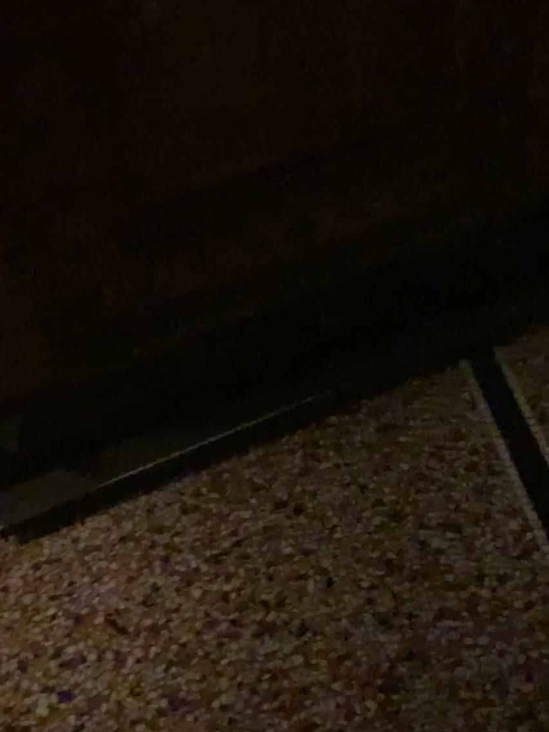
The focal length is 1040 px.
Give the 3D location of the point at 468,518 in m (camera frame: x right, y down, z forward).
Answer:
(0.31, 0.24, 1.67)

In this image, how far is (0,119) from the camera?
50.0 inches

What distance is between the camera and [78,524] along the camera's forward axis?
172 cm

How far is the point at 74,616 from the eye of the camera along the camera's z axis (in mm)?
1600

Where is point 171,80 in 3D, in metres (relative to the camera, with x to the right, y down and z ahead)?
(-0.14, -0.38, 1.37)

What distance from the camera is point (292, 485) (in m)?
1.74

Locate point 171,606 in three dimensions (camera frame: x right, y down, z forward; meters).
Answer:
(-0.16, 0.36, 1.60)

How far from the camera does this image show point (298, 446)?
1801mm

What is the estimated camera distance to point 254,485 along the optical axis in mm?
1750

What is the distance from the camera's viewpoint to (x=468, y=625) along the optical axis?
5.03ft

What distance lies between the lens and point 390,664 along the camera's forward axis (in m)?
1.50

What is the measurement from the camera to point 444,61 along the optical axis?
155 cm
